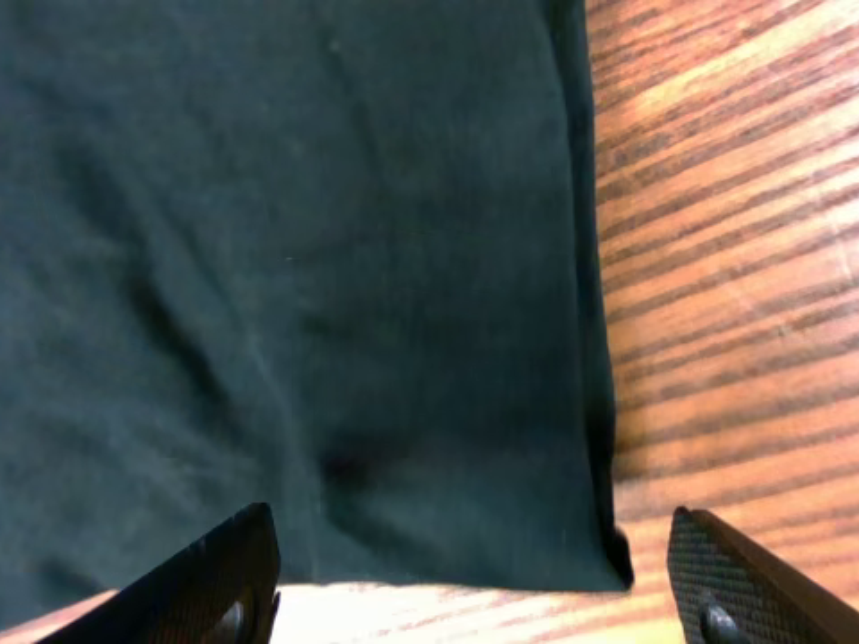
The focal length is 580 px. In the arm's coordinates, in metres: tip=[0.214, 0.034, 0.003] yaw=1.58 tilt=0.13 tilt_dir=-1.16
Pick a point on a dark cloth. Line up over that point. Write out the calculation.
Dark cloth: at (260, 276)
Going straight down, the gripper lands at: (495, 475)
Offset right in the picture: about -0.039 m
Offset up in the picture: about 0.037 m
Picture right, in the arm's axes = (cos(yaw), sin(yaw)) = (cos(1.58), sin(1.58)) = (-0.009, 1.000)
Picture up, in the arm's axes = (-sin(yaw), cos(yaw)) = (-1.000, -0.009)
Move = offset right * picture right + offset up * picture up = -0.039 * (-0.009, 1.000) + 0.037 * (-1.000, -0.009) = (-0.037, -0.039) m
Target = tip + move = (0.214, 0.034) + (-0.037, -0.039) = (0.177, -0.005) m
Distance to move = sqrt((-0.037)^2 + (-0.039)^2) = 0.054 m
Already lined up (within 0.02 m)? 0.054 >= 0.02, so no
